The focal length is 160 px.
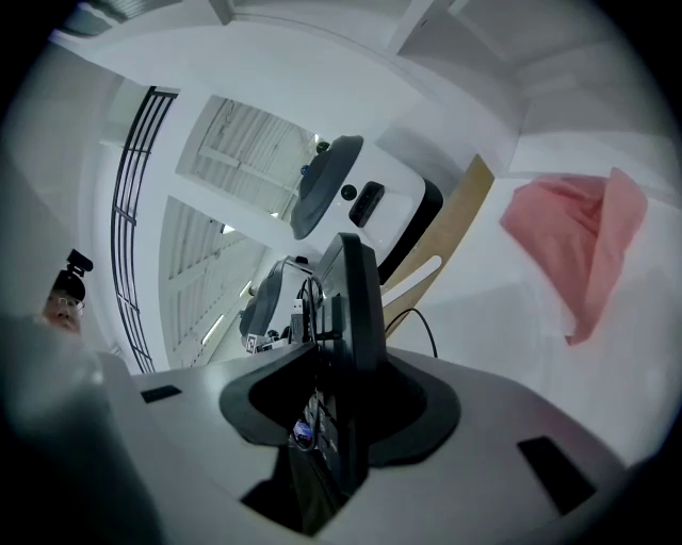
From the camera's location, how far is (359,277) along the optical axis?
0.284 feet

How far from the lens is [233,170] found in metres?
1.90

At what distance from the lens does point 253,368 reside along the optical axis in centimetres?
6.4

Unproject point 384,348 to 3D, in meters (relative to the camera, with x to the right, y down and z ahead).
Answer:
(0.022, 0.041, 0.077)

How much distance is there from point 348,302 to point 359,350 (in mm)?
25

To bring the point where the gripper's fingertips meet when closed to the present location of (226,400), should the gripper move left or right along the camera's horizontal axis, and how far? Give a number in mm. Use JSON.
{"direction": "left", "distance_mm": 35}

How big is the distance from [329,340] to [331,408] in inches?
1.82

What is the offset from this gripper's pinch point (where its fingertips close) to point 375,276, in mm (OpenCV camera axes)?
(26, -49, -17)

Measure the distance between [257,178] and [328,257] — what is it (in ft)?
10.61

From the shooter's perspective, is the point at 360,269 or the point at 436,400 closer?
the point at 436,400

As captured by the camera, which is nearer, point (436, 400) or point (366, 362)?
point (436, 400)

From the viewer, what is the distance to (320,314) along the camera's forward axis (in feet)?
0.37

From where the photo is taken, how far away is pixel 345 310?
0.276 feet

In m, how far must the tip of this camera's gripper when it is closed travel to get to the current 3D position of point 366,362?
0.04

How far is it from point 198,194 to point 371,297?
86.10 inches

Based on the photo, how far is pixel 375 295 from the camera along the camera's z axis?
0.278 ft

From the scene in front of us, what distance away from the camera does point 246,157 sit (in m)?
1.98

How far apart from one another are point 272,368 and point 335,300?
0.166 feet

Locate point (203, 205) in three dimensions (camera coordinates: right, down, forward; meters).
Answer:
(-1.560, -0.719, 1.418)

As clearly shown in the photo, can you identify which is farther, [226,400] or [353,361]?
[353,361]

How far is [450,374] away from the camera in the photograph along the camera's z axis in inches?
2.37

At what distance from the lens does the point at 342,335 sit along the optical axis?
84mm

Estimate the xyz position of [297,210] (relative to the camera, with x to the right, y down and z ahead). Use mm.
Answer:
(-186, -255, 655)

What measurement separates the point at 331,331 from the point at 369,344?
28 mm
